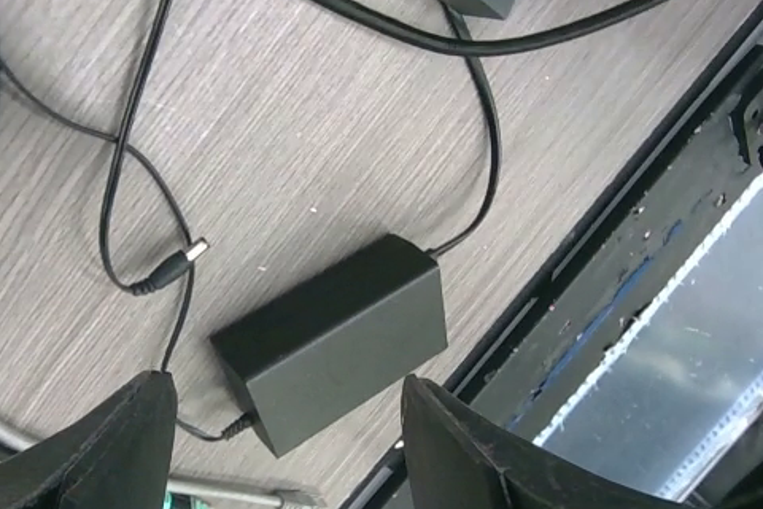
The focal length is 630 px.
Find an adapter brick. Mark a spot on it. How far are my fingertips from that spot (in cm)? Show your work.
Where the fingertips would meet: at (286, 384), depth ≈ 14.9 cm
Adapter brick: at (331, 339), depth ≈ 27.1 cm
Ahead = object depth − fingertip depth = 27.1 − 14.9 = 12.2 cm
Right of the fingertips ≈ 1.7 cm
Down from the fingertips ≈ -0.4 cm
Distance = √(ahead² + right² + down²) = √(12.2² + 1.7² + (-0.4)²) = 12.3 cm
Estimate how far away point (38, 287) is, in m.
0.230
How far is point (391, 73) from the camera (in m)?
0.266
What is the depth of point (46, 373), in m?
0.249
